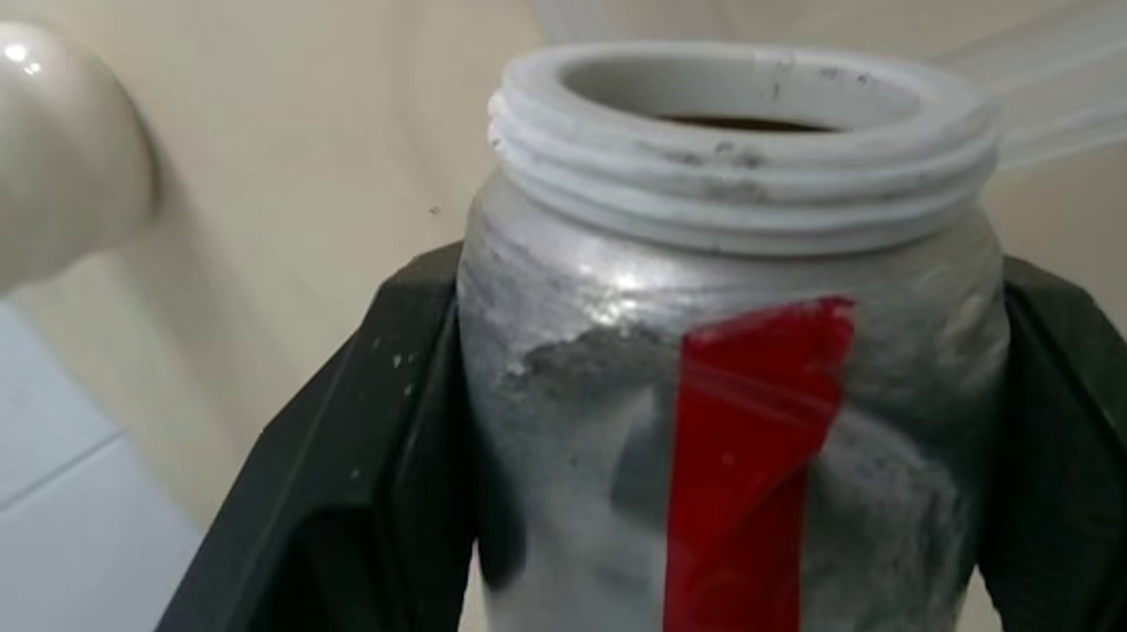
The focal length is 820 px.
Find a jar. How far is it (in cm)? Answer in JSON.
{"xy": [727, 431], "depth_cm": 5.9}
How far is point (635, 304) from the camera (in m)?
0.059
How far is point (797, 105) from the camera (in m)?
0.077
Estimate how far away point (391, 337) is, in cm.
6.9
